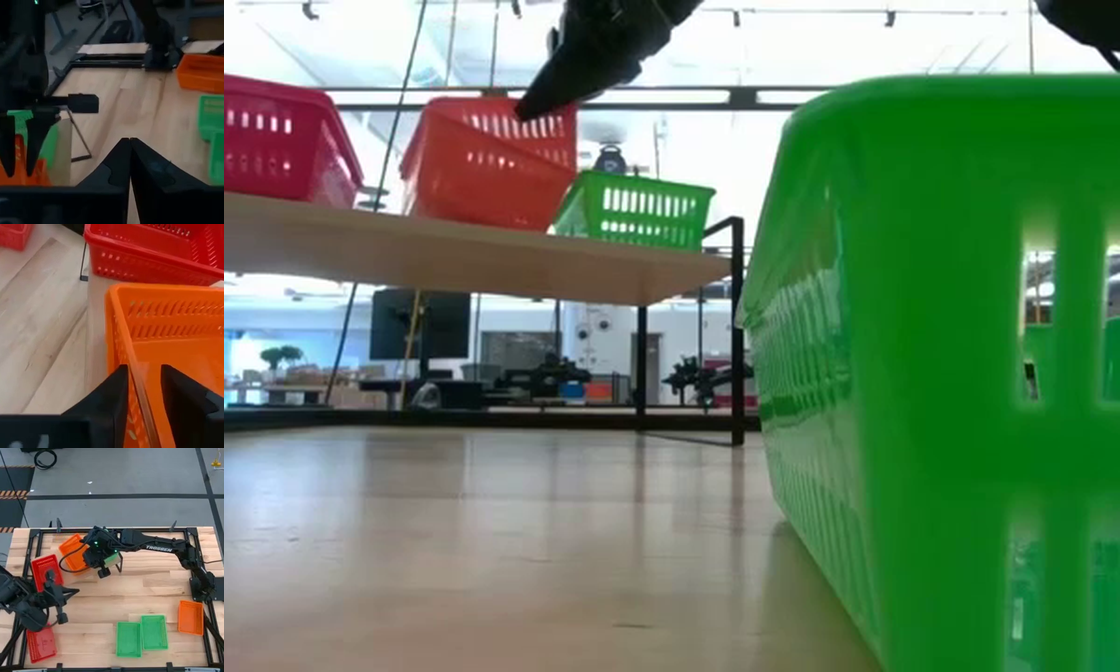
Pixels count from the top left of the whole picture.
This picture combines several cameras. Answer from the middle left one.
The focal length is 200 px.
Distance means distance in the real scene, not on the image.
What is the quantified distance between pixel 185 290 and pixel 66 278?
0.943ft

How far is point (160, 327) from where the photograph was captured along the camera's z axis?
0.189 metres

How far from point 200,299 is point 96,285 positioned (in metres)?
0.114

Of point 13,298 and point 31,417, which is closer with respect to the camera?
point 31,417

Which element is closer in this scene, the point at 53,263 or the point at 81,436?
the point at 81,436

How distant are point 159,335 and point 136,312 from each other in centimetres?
4.4

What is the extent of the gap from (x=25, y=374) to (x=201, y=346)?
0.258 metres

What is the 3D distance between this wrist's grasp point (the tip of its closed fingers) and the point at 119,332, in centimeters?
3.5

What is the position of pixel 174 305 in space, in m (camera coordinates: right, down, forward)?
(0.055, -0.026, 0.172)

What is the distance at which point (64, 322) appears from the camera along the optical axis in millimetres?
365

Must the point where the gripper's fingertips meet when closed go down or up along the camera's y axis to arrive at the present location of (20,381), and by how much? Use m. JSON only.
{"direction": "down", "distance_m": 0.050}

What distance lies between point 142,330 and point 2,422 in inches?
6.30

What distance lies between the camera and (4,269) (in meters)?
0.378

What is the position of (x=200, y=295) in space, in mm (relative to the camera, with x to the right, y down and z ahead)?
(77, -35, 169)

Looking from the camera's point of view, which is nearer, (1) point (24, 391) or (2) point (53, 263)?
(1) point (24, 391)

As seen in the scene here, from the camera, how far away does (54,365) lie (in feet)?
1.096

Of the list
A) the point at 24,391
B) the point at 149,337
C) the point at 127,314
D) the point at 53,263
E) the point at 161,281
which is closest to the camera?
the point at 127,314

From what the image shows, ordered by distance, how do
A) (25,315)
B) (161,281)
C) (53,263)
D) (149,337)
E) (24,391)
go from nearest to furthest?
(149,337) → (161,281) → (24,391) → (25,315) → (53,263)

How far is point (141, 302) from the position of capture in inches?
6.39

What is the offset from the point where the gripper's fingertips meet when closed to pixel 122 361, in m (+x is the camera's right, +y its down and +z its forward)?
(-0.013, -0.003, 0.025)

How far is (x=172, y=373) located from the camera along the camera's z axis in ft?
0.294

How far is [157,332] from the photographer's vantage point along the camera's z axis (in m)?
0.192

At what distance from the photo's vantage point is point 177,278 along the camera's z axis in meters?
0.216

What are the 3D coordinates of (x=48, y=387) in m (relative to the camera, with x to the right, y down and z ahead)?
(-0.098, 0.079, 0.319)

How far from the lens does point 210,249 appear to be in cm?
23.9

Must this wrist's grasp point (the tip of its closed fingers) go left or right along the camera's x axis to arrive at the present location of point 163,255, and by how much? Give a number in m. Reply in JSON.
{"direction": "right", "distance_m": 0.029}

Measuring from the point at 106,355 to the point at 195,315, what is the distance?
0.094m
